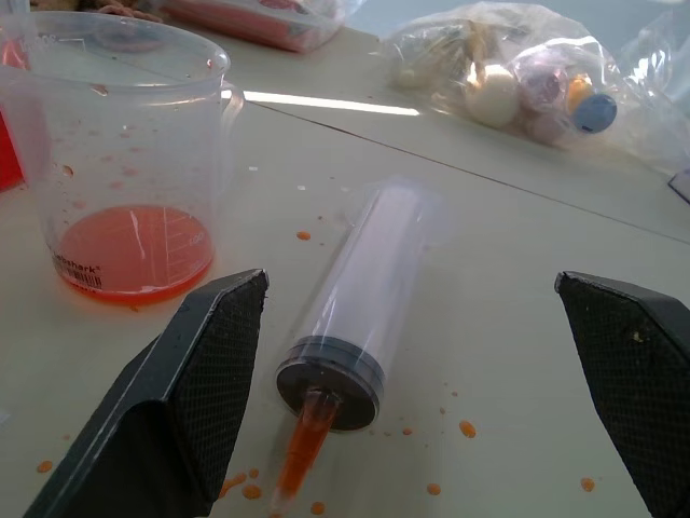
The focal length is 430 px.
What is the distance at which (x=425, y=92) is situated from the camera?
46.7cm

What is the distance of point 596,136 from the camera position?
0.463 m

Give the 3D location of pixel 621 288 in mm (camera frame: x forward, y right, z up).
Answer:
(82, 55, -6)

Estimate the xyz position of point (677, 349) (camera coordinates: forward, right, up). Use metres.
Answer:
(0.064, 0.052, -0.014)

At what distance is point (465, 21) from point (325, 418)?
48.9 cm

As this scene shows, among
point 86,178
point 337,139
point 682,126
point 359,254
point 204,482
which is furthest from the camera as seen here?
point 682,126

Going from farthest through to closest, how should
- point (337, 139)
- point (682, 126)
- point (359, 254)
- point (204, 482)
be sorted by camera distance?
1. point (682, 126)
2. point (337, 139)
3. point (359, 254)
4. point (204, 482)

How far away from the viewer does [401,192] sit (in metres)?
0.231

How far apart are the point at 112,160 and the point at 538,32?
51.1 cm

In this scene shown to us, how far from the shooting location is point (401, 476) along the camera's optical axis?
141mm

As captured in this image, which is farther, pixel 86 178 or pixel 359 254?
pixel 359 254

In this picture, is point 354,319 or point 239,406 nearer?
point 239,406

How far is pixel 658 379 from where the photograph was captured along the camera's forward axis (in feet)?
0.221

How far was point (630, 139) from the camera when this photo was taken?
476 millimetres

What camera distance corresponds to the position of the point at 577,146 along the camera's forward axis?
1.506 feet

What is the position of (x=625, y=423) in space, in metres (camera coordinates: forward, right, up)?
(0.075, 0.051, -0.030)

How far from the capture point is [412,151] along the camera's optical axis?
37.1 centimetres

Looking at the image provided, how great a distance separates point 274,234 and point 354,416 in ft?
0.378

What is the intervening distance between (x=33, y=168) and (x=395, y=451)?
15.3 cm

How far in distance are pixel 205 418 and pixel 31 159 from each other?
0.385ft

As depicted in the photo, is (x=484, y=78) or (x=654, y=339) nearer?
(x=654, y=339)

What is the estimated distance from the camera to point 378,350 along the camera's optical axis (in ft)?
0.487

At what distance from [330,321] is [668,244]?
1.123 ft
